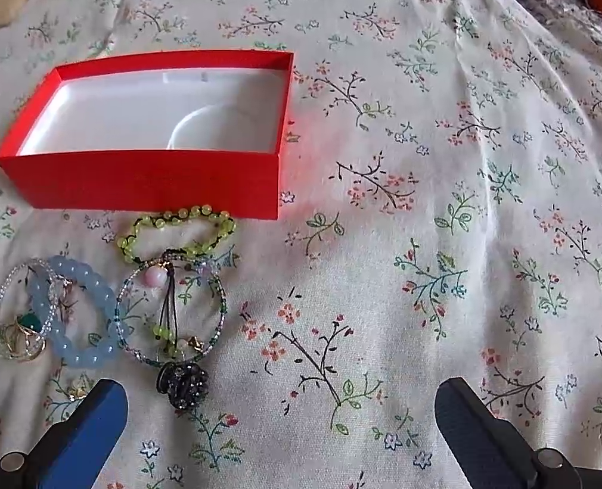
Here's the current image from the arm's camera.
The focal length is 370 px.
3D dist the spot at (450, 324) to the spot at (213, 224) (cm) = 14.8
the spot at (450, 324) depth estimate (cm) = 18.7
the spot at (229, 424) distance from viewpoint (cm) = 15.8
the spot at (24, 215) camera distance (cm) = 21.0
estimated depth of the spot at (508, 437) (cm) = 6.8
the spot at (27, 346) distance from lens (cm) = 16.8
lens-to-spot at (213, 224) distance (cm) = 21.3
